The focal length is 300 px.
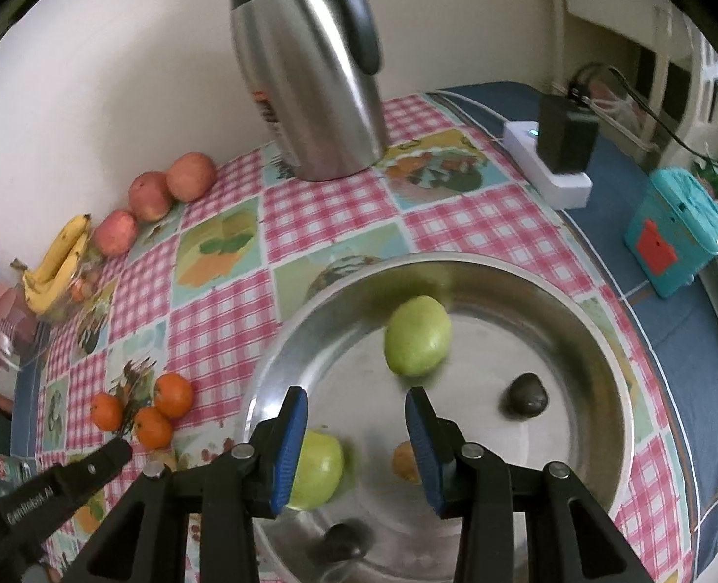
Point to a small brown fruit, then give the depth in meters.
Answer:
(403, 463), 0.139 meters

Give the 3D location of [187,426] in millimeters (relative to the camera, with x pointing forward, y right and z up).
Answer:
(200, -142, -109)

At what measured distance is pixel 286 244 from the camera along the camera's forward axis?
0.881ft

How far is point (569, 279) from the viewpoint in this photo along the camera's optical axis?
0.190 meters

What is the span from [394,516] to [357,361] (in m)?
0.105

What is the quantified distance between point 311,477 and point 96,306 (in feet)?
1.376

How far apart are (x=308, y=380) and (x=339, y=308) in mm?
52

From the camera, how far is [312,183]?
31.6 centimetres

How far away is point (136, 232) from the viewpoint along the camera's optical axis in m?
0.370

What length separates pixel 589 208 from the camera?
219mm

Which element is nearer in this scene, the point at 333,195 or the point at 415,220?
the point at 415,220

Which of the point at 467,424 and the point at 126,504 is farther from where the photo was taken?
the point at 467,424

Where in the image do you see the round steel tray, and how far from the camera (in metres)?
[595, 343], 0.134 metres

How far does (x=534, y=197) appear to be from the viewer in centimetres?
23.6

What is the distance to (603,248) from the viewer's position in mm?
195

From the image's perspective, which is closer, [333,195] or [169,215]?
[333,195]

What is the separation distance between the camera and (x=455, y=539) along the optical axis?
0.124 meters

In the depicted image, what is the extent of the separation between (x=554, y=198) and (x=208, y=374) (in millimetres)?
337

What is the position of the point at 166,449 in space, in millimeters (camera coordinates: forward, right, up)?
(192, -165, -131)
